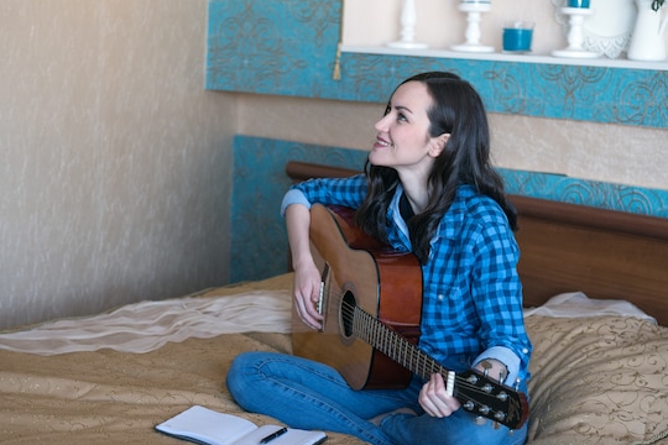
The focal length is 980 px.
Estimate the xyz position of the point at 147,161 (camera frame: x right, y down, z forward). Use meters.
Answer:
(-0.61, -0.20, 3.19)

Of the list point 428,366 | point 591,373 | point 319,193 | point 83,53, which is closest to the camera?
point 428,366

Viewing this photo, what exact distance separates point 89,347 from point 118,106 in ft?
3.39

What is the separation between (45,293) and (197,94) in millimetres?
891

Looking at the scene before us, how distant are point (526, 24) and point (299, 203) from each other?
878 millimetres

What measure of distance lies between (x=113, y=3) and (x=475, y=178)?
1.50 metres

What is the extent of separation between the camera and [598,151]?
8.52 feet

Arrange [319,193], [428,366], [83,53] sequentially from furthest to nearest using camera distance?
[83,53] > [319,193] > [428,366]

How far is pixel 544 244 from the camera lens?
262 cm

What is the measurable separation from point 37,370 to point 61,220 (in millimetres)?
913

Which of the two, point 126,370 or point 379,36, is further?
point 379,36

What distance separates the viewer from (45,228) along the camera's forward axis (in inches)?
112

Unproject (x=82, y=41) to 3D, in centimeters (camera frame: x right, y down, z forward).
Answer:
(-74, -53, 287)

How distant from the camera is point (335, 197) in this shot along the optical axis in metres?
2.37

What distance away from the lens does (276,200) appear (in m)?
3.42

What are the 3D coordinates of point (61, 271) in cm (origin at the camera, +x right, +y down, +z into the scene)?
(-82, 15, 293)

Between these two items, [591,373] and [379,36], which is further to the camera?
[379,36]

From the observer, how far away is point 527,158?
273cm

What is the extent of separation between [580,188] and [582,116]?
194mm

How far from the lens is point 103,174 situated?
3.03 m

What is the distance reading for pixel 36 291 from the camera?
285 cm

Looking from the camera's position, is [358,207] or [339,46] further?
[339,46]

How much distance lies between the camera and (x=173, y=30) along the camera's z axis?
3.21 metres
